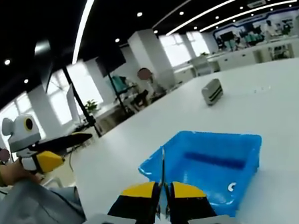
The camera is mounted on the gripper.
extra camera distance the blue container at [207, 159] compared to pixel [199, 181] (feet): 0.1
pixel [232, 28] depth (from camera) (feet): 12.8
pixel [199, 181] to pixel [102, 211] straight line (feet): 0.6
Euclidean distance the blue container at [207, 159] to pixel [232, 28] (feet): 18.8
